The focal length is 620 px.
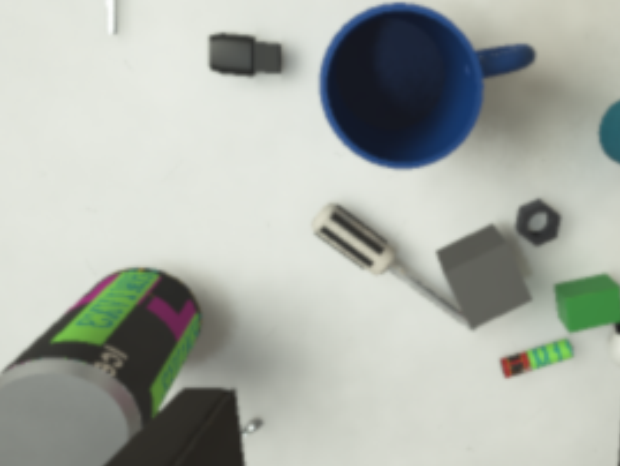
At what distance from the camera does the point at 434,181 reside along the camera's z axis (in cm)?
38.6

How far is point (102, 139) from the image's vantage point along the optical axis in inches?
15.59

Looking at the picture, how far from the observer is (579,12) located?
1.142ft

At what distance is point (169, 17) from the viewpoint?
37.3 cm

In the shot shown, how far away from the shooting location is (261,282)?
0.41 metres

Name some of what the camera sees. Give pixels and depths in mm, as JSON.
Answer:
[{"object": "mug", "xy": [406, 84], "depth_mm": 367}, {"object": "can", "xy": [88, 381], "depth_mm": 302}, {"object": "plug", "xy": [243, 56], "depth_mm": 360}, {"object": "nut", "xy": [528, 215], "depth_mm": 374}, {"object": "screwdriver", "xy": [372, 252], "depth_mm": 381}, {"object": "block", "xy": [482, 275], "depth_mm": 358}]

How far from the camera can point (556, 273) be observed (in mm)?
398
